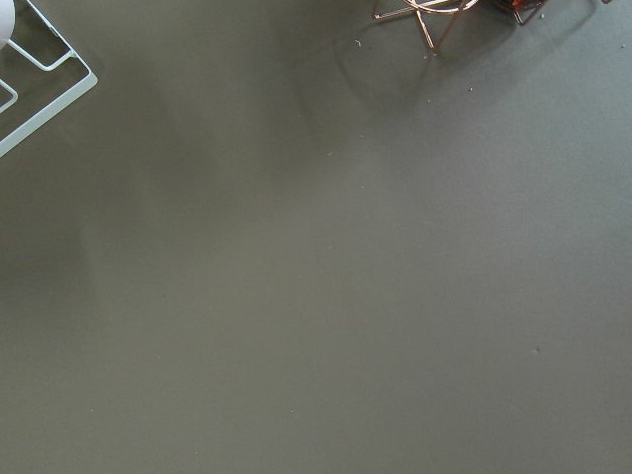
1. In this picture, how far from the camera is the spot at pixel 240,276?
37.2 cm
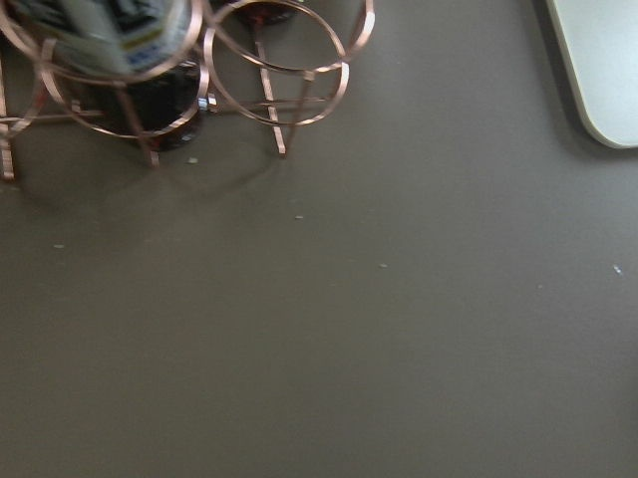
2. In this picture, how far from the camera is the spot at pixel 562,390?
35.0 cm
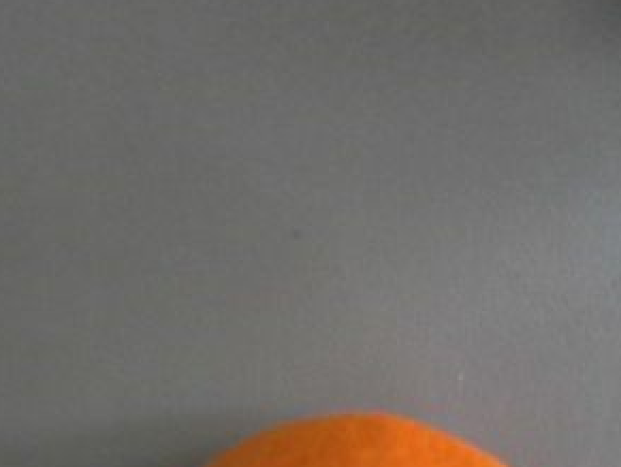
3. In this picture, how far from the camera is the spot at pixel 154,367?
16.5 cm
